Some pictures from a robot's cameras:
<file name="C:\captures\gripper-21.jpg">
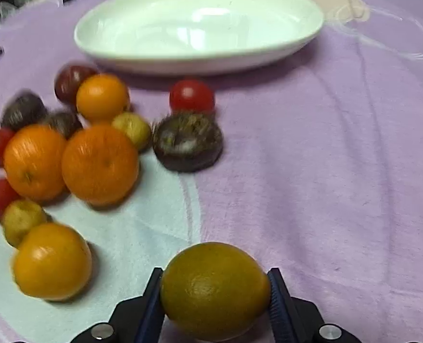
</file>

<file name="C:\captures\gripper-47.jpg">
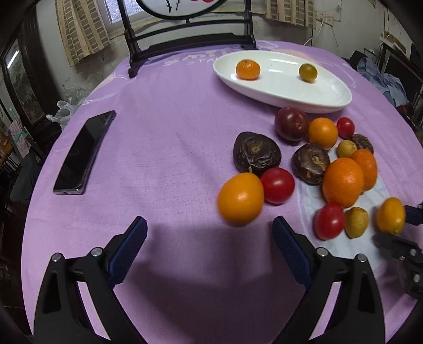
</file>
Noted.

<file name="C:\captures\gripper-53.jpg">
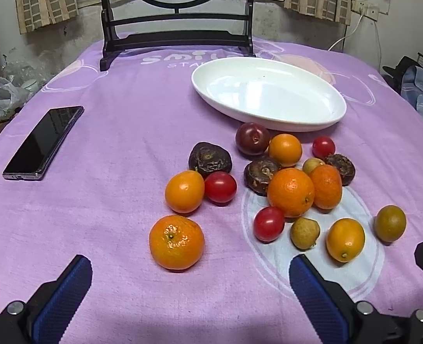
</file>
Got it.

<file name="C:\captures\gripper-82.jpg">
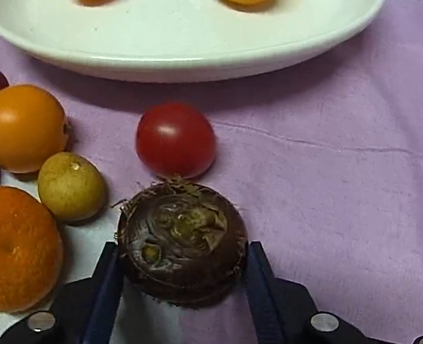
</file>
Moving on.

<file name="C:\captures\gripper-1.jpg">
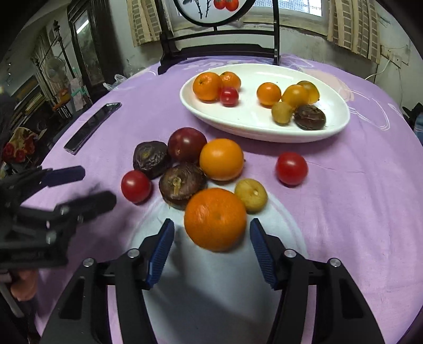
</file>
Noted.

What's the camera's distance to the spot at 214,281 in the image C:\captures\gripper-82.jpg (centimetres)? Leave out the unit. 11.2
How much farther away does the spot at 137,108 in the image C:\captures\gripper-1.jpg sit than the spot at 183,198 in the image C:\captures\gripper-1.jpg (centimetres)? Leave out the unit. 14.3
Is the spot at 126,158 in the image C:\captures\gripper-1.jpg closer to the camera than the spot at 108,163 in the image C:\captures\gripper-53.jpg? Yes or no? yes
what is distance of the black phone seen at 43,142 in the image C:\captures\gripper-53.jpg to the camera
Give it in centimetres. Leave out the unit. 27.6
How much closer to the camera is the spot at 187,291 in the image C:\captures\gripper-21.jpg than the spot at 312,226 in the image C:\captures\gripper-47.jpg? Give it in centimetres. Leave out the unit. 2.2
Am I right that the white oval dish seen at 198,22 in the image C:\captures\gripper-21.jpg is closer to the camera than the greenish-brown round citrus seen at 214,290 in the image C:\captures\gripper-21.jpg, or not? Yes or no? no
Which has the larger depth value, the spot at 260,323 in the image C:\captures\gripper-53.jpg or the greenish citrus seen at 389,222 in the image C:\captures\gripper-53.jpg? greenish citrus seen at 389,222 in the image C:\captures\gripper-53.jpg
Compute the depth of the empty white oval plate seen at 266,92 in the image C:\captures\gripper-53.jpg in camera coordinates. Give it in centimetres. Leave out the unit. 39.7
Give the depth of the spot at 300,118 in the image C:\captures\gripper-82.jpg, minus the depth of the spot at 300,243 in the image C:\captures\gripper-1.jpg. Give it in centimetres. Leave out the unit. 5.8
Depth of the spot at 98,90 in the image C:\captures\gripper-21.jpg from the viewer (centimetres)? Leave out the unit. 18.8
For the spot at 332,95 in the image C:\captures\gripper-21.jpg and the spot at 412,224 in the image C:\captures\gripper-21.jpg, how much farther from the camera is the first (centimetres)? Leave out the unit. 7.7
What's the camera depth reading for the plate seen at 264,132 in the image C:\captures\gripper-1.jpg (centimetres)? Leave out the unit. 13.4
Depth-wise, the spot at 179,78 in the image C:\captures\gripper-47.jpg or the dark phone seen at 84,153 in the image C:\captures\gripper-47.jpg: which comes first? dark phone seen at 84,153 in the image C:\captures\gripper-47.jpg
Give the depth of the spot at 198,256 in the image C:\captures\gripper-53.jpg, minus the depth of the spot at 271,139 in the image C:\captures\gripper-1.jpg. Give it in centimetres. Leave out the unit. 2.8
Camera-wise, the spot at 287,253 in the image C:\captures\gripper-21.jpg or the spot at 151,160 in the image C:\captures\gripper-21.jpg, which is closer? spot at 287,253 in the image C:\captures\gripper-21.jpg
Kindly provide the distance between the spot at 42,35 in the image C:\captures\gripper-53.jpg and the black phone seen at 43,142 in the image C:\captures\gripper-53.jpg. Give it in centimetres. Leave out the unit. 120.6
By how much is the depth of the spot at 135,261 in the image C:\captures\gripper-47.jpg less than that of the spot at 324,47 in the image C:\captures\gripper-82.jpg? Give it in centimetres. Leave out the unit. 3.0
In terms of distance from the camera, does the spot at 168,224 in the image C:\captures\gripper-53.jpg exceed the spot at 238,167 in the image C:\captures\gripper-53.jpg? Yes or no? no
